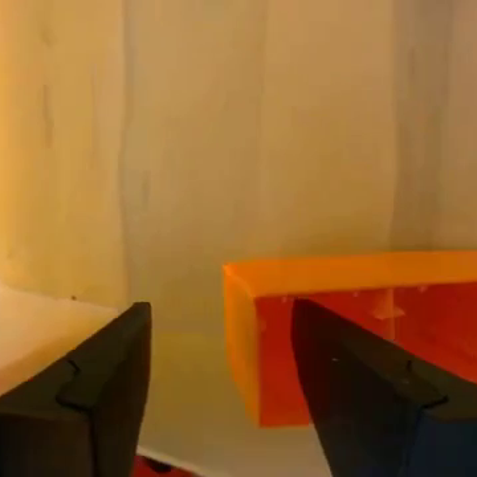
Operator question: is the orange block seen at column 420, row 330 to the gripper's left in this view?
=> No
